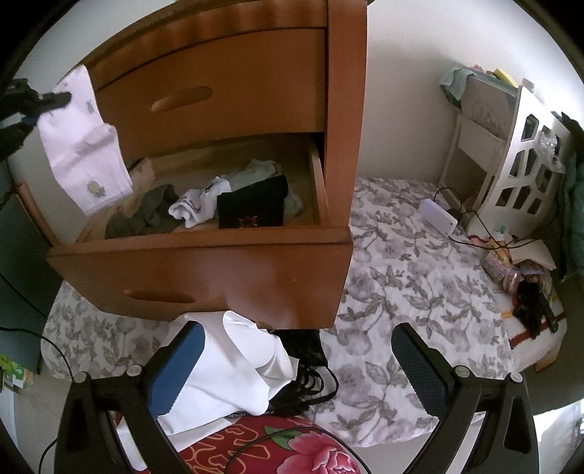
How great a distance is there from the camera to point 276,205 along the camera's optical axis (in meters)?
0.276

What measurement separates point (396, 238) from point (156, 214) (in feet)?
1.641

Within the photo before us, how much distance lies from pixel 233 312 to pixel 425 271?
410 mm

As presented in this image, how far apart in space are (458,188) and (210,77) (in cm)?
85.9

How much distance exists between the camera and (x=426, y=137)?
55.3 cm

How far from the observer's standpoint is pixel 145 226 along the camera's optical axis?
28.6 centimetres

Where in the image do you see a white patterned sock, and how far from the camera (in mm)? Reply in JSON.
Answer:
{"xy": [199, 205], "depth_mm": 305}

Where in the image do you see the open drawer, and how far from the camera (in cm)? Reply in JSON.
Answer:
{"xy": [204, 248], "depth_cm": 14.7}

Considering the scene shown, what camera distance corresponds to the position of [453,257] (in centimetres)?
45.1

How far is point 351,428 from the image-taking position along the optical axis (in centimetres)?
25.8

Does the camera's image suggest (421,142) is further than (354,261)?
Yes

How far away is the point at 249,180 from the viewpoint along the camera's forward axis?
32.4 centimetres

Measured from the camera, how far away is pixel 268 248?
14.6 centimetres

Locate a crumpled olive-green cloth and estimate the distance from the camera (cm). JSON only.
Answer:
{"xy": [145, 215], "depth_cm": 29.2}

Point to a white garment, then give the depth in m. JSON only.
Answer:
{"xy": [233, 372], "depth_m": 0.212}

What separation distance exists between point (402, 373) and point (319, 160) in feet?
1.175

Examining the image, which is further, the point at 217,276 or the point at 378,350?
the point at 378,350

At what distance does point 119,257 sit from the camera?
154mm

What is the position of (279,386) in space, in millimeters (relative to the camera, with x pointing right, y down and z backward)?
(-21, 176, -266)

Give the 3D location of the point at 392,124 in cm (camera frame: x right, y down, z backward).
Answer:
(29.1, -39.5, -54.1)

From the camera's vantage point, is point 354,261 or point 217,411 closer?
point 217,411
